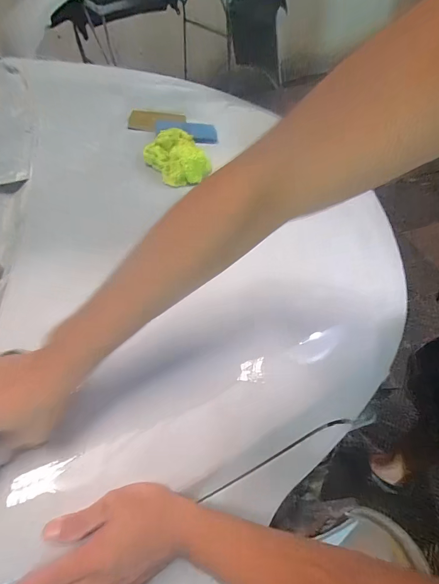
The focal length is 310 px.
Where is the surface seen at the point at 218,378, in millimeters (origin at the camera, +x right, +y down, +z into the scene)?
(-1, 115, 412)

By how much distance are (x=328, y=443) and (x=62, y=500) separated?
1.101 feet

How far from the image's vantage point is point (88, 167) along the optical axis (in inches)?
23.15

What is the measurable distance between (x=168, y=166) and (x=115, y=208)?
13.0 cm

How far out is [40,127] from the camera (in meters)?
0.64

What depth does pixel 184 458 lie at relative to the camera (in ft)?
1.14

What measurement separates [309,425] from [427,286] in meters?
1.17

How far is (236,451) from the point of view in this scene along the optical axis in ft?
1.20

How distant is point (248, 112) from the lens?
912 mm

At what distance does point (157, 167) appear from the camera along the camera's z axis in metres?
0.62

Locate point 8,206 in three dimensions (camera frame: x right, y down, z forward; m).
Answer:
(-0.368, -0.151, 0.544)

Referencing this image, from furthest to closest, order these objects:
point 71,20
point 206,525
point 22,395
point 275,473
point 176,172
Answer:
point 71,20, point 176,172, point 275,473, point 206,525, point 22,395

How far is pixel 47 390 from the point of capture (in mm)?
262

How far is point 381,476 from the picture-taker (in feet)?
3.35

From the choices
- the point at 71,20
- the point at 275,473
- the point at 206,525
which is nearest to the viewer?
the point at 206,525

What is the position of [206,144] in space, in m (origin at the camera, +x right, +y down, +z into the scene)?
(-0.030, -0.343, 0.724)

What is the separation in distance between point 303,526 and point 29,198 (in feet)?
2.38

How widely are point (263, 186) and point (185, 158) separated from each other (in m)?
0.40

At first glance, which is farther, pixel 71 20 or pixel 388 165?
pixel 71 20

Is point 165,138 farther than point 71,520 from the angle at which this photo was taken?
Yes

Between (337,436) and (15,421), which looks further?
(337,436)

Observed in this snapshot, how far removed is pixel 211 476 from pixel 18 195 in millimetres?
557

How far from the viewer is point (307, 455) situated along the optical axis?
1.404ft
